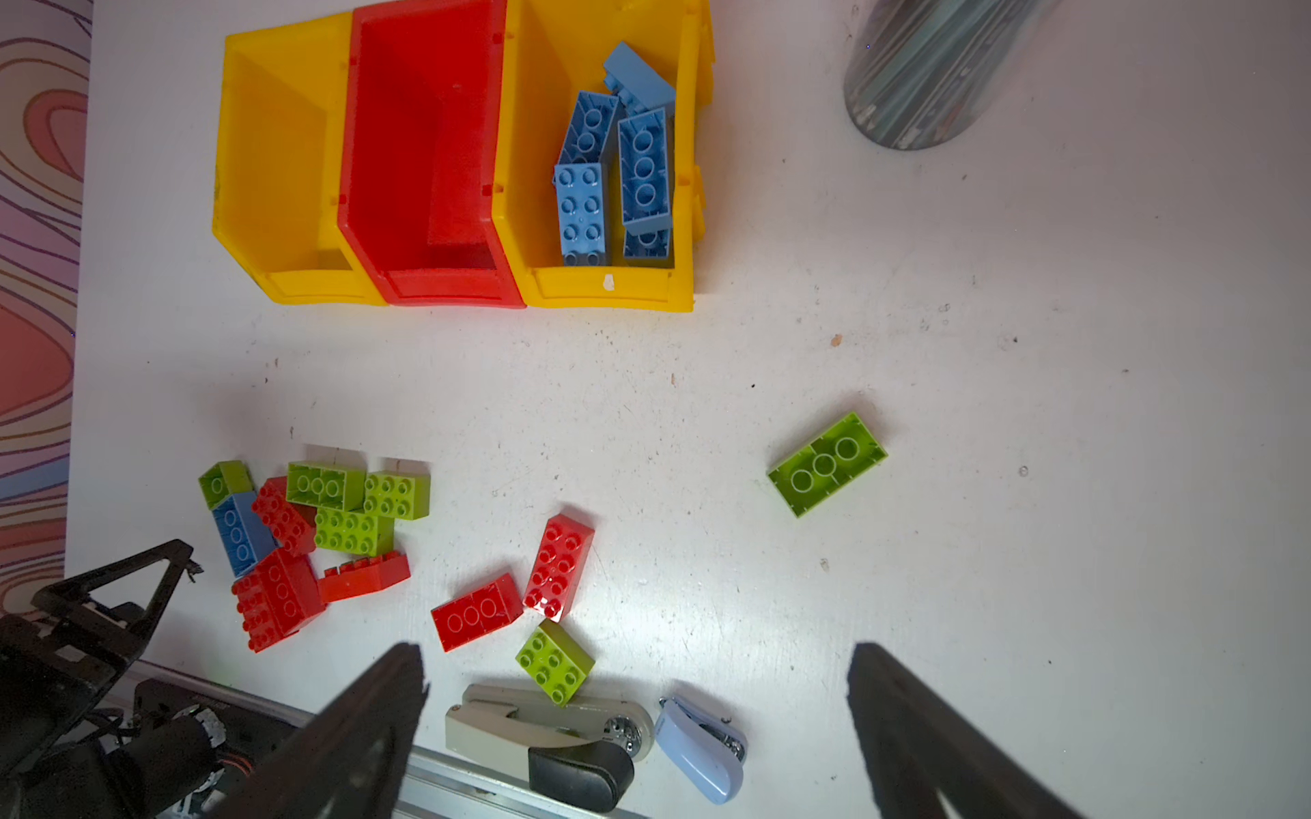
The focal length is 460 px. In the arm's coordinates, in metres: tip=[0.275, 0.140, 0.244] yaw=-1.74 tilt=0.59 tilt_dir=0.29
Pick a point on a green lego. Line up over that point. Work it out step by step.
Green lego: pixel (393, 493)
Where the gripper would land: (723, 503)
Error right in the picture ≈ -0.259 m
Error up in the picture ≈ 0.001 m
Picture right, in the arm's axes = (cos(yaw), sin(yaw)) = (cos(-1.74), sin(-1.74)) = (-0.168, -0.986)
Picture up, in the arm's axes = (-sin(yaw), cos(yaw)) = (0.986, -0.168)
Move = error right * picture right + error up * picture up = -0.259 * (-0.168, -0.986) + 0.001 * (0.986, -0.168) = (0.044, 0.255) m
New position = tip + move = (0.275, 0.140) + (0.044, 0.255) = (0.319, 0.395) m
Distance to move = sqrt(0.044^2 + 0.255^2) = 0.259 m
Lined up before the move (within 0.02 m)? 0.259 >= 0.02, so no
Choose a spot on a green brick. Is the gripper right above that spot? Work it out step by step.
Green brick: pixel (844, 450)
Where the gripper would land: (723, 503)
Error right in the picture ≈ 0.075 m
Error up in the picture ≈ 0.035 m
Picture right, in the arm's axes = (cos(yaw), sin(yaw)) = (cos(-1.74), sin(-1.74)) = (-0.168, -0.986)
Picture up, in the arm's axes = (-sin(yaw), cos(yaw)) = (0.986, -0.168)
Move = error right * picture right + error up * picture up = 0.075 * (-0.168, -0.986) + 0.035 * (0.986, -0.168) = (0.022, -0.080) m
New position = tip + move = (0.275, 0.140) + (0.022, -0.080) = (0.297, 0.060) m
Distance to move = sqrt(0.022^2 + (-0.080)^2) = 0.083 m
Lined up (within 0.02 m)? 0.083 >= 0.02, so no
